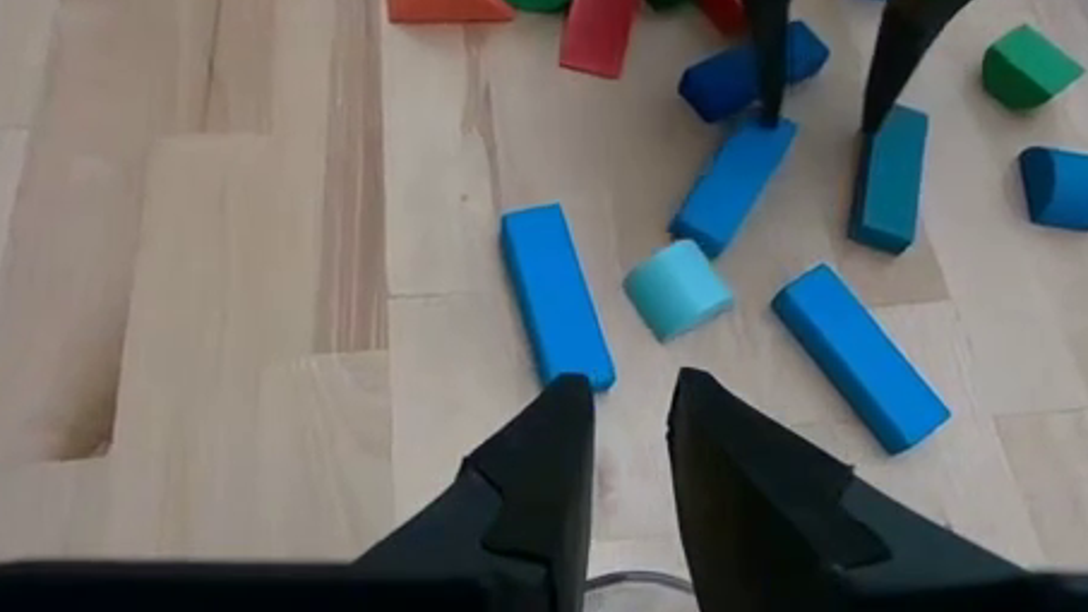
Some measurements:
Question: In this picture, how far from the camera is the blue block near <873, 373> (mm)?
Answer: Approximately 297 mm.

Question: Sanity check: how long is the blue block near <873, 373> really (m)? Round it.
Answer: Approximately 0.08 m.

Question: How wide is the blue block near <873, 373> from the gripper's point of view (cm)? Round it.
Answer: Approximately 3 cm.

